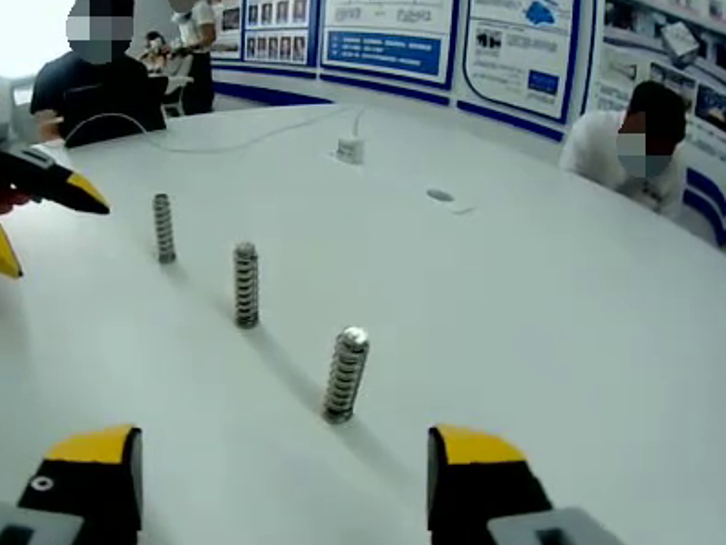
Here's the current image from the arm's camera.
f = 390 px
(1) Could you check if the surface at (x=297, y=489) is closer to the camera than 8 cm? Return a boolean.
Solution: False
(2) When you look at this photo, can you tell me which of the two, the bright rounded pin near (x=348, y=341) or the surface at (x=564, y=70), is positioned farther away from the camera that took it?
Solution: surface at (x=564, y=70)
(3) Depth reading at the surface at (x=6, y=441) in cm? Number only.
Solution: 12.2
